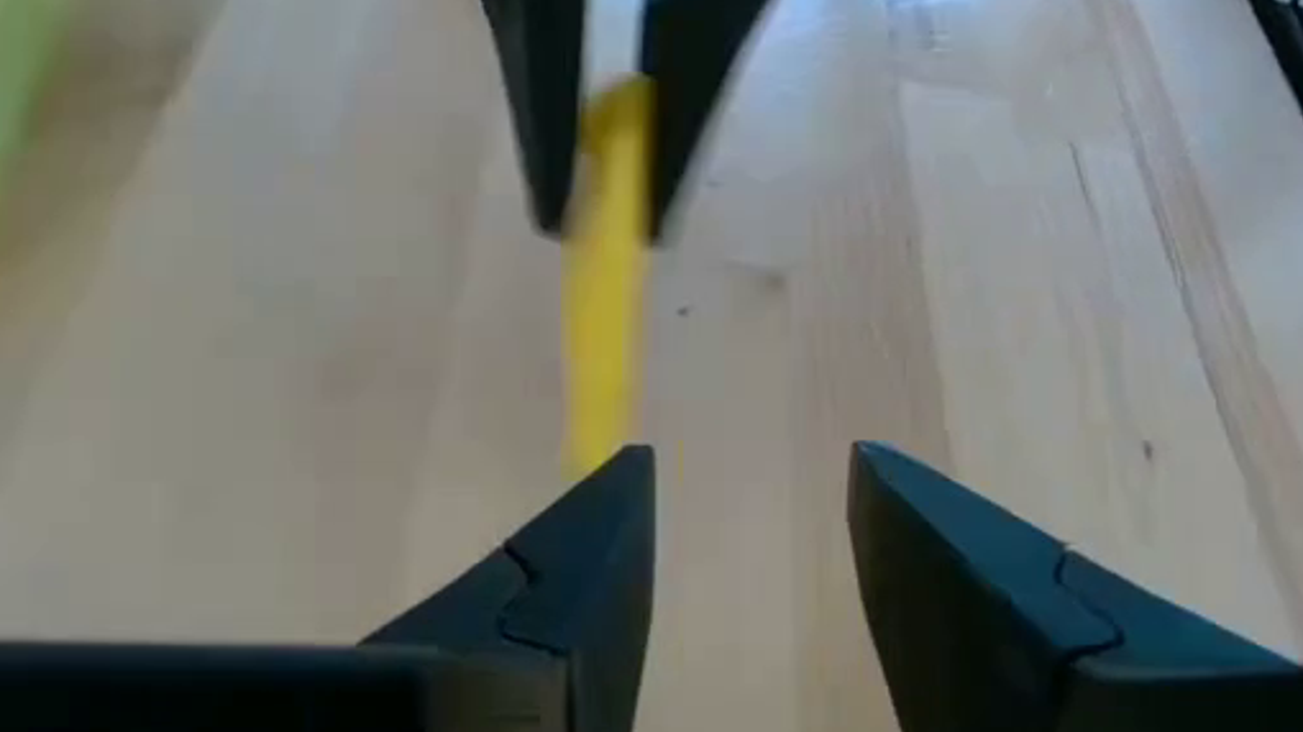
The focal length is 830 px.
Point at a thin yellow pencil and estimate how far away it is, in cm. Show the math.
Position in the image: (602, 305)
Edges: (563, 275), (645, 277)
Size in the image = sqrt((645 - 563)^2 + (277 - 275)^2) = 82 px
True size ≈ 1.6 cm
Distance = focal length * true size / size in the image = 830 * 1.6 / 82 = 16.2 cm
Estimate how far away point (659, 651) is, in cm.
19.1
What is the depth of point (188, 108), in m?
0.242
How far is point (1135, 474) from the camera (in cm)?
24.0
